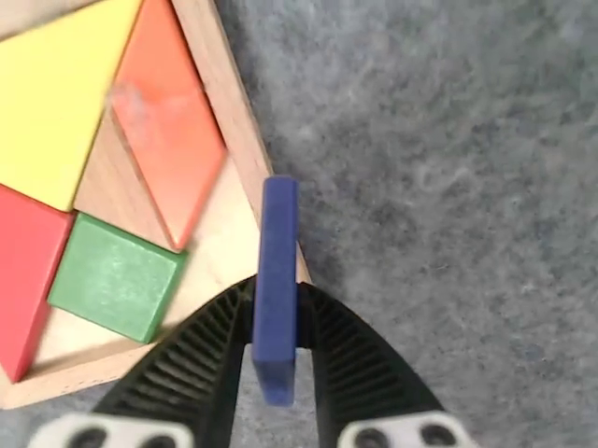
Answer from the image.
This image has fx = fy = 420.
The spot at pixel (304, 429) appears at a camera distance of 167 millimetres.
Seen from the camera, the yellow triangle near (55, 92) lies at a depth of 127 millimetres.
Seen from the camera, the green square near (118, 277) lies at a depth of 142 millimetres.
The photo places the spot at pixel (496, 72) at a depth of 126 millimetres.
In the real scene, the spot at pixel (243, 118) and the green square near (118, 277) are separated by 68 millimetres, point to point.
